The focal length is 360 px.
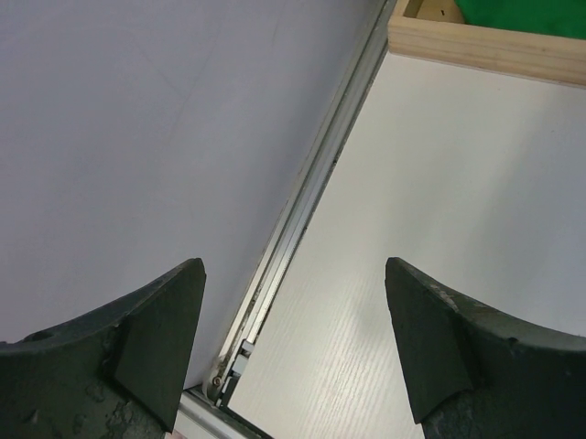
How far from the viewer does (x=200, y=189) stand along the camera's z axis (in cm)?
33.7

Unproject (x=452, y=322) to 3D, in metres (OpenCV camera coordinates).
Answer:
(0.037, 0.025, 0.085)

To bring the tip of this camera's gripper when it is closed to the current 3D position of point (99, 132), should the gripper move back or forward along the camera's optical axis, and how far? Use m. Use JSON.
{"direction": "forward", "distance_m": 0.081}

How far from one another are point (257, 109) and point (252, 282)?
21.8cm

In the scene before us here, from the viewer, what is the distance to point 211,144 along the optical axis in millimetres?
328

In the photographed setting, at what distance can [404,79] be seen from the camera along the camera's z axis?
1.492 feet

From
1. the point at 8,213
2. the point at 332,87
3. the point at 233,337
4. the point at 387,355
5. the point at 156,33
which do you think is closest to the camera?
the point at 8,213

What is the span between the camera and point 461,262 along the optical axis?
0.38 metres

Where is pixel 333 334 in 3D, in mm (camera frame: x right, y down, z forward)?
(40, 130, 400)

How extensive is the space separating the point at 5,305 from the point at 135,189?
0.355ft

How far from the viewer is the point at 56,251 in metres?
0.23

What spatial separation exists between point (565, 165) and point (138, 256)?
43.4 centimetres

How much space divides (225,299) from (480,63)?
421 millimetres

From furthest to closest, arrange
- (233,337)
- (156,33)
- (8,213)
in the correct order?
1. (233,337)
2. (156,33)
3. (8,213)

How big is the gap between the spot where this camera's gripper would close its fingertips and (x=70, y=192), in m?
0.17

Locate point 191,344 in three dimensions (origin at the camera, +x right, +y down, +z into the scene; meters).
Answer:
(-0.039, 0.046, 0.131)

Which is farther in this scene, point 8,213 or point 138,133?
point 138,133

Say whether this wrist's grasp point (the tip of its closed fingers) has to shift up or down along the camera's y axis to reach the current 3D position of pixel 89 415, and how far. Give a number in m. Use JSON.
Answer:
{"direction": "down", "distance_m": 0.018}

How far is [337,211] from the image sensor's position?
1.425 feet

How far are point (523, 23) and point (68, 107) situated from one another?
470mm

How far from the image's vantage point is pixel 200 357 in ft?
1.45

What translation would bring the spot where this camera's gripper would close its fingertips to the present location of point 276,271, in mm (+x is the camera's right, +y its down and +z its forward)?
(-26, 46, 297)

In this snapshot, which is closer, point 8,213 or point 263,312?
point 8,213

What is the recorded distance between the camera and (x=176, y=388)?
0.372ft

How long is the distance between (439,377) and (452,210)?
33.6 cm

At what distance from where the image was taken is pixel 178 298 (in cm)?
11.5

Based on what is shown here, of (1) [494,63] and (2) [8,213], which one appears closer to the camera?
(2) [8,213]
